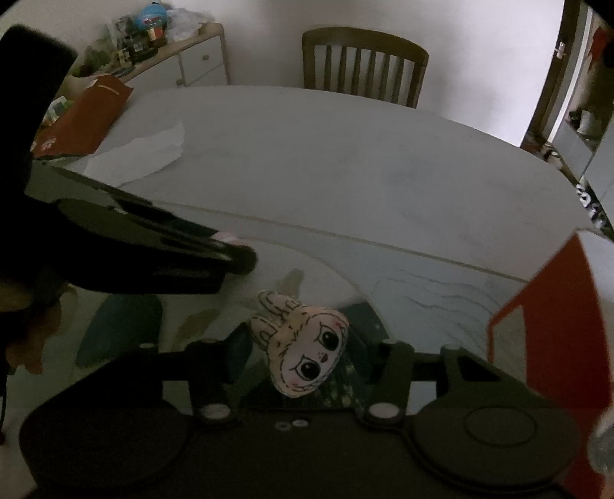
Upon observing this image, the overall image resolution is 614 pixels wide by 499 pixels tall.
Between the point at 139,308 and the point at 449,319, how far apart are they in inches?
9.32

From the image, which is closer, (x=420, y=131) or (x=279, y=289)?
(x=279, y=289)

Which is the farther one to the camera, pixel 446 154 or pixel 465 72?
pixel 465 72

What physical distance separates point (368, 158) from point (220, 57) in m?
0.997

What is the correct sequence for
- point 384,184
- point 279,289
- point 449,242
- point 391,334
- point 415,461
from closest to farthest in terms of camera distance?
point 415,461, point 391,334, point 279,289, point 449,242, point 384,184

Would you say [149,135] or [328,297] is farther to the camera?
[149,135]

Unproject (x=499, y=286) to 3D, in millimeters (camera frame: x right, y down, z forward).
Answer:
(171, 21, 203)

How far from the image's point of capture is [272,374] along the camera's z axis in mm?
117

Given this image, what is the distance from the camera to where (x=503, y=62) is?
2.115 ft

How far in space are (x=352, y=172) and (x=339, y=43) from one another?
2.790ft

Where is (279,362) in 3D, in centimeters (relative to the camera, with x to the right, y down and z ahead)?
(-1.0, 4.3, 11.9)

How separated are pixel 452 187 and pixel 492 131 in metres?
0.985

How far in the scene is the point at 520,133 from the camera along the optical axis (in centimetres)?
83.8

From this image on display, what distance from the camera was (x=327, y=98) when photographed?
0.390m

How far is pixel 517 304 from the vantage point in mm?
145

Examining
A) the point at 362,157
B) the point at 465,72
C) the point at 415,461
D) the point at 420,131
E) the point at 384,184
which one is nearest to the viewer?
the point at 415,461

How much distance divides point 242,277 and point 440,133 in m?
0.336

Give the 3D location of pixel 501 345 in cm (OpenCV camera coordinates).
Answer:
(13.5, 5.6, 15.2)

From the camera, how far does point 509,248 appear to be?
0.226m

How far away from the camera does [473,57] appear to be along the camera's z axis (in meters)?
0.687

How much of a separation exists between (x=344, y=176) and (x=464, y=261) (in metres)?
0.143

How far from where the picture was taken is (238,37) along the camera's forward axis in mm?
858

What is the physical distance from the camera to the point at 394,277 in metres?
0.211
